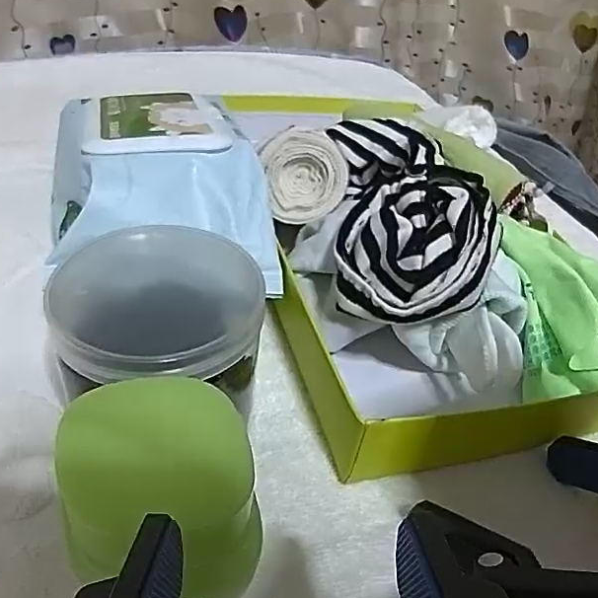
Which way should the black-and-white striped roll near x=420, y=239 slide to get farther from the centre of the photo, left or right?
right

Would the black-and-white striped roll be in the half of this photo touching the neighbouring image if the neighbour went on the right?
yes

